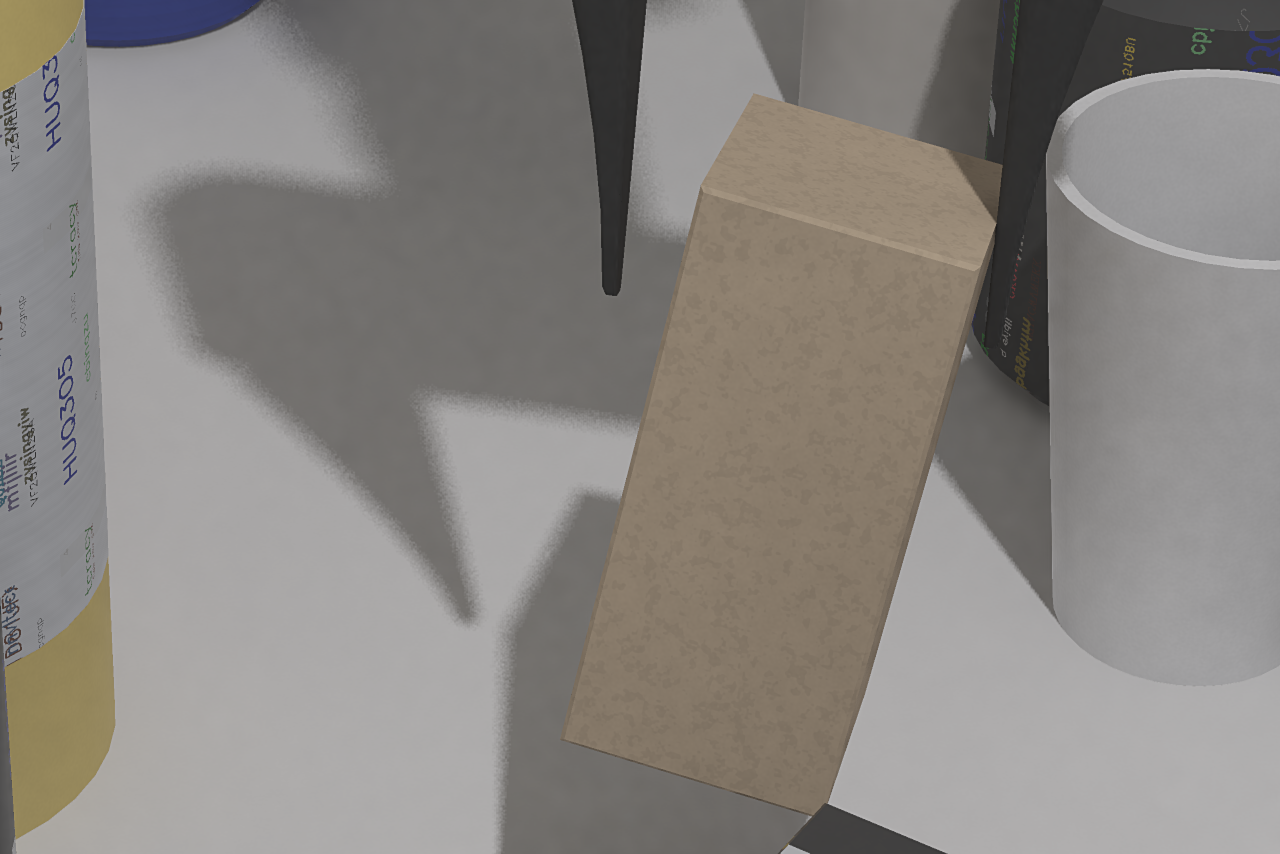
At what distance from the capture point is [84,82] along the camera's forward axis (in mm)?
703

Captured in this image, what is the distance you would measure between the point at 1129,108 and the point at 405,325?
186 mm

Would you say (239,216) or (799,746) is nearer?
(799,746)

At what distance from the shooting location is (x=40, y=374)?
0.710 metres

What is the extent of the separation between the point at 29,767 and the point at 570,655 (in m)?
0.114

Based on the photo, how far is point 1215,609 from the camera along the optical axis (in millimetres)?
795

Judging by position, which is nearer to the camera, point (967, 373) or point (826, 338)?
point (826, 338)

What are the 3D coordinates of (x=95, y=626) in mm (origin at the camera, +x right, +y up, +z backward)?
(-100, -37, -757)

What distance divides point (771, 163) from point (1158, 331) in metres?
0.109

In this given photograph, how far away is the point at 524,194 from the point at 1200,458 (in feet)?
0.758

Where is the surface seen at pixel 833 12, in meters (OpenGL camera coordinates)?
(0.044, 0.095, -0.944)

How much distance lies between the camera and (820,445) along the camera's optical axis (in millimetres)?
674

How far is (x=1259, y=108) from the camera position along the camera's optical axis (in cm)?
80.0

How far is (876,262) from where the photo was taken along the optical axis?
66.0cm

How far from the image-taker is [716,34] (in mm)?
1017

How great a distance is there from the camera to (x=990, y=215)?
68.0cm

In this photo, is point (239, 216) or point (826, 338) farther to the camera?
point (239, 216)
